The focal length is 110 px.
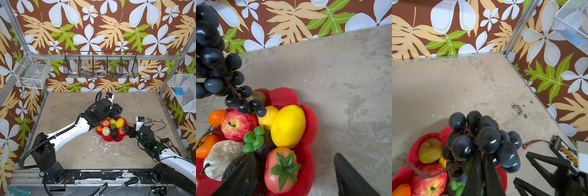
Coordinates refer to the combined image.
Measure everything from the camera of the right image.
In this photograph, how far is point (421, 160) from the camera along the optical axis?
230 mm

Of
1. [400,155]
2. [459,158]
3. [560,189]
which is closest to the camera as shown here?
[459,158]

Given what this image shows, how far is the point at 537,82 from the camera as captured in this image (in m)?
0.649

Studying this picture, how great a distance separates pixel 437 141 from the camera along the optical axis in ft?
0.845

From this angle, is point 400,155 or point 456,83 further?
point 456,83

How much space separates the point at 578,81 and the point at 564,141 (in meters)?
0.249

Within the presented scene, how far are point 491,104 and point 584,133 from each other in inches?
17.85

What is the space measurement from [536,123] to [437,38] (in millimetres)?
541

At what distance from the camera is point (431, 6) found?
0.344m

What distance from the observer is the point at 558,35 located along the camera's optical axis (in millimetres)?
514

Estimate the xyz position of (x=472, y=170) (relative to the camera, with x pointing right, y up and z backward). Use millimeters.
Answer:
(-12, -45, -72)

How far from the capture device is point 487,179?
66 mm

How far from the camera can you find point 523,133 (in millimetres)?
445

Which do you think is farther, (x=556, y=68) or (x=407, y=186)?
(x=556, y=68)

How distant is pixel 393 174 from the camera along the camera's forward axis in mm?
241

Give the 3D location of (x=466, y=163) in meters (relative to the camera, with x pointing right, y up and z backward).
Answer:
(-0.021, -0.052, -0.092)

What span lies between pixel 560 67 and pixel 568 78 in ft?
0.184

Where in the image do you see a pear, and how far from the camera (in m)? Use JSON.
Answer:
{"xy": [430, 150], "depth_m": 0.232}
